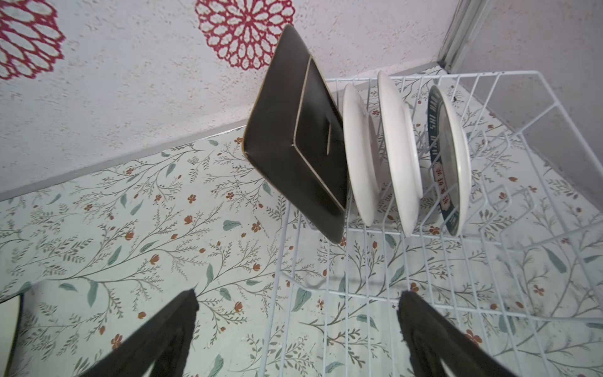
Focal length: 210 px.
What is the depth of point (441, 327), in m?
0.07
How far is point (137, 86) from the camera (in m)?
0.40
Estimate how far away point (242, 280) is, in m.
0.31
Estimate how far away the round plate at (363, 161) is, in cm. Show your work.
Physical span ~ 15.4 cm
Edges: (350, 84), (373, 220)
Apparent span = sqrt((373 - 350)**2 + (220 - 84)**2) = 138 px
Distance = focal length * physical span / apparent span = 210 * 15.4 / 138 = 23.4 cm
